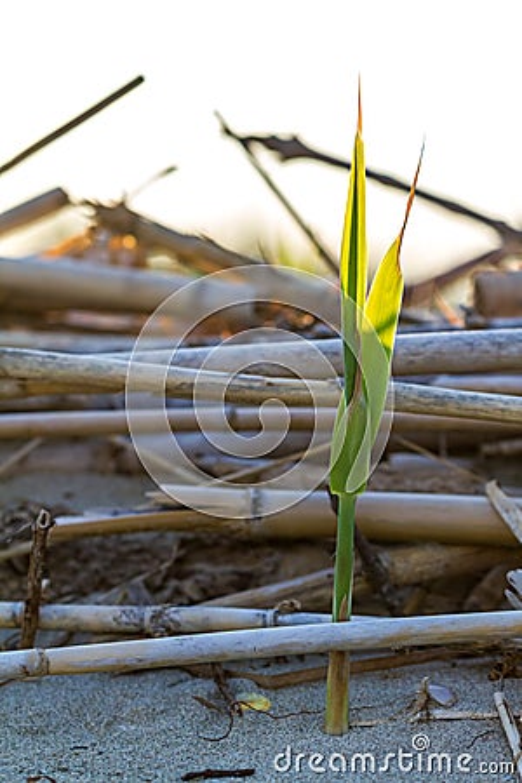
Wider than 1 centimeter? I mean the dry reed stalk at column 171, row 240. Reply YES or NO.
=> YES.
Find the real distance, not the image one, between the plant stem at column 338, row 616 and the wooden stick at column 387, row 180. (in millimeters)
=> distance from the plant stem at column 338, row 616 to the wooden stick at column 387, row 180 is roughly 507 millimeters
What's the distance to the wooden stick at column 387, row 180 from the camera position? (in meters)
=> In camera coordinates, the wooden stick at column 387, row 180 has a depth of 1.312 meters.
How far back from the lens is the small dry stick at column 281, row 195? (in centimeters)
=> The small dry stick at column 281, row 195 sits 134.4 centimeters from the camera.
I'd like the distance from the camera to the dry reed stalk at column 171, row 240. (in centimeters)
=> The camera is separated from the dry reed stalk at column 171, row 240 by 144.0 centimeters.
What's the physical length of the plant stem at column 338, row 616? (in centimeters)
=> The maximum extent of the plant stem at column 338, row 616 is roughly 12.8 centimeters.
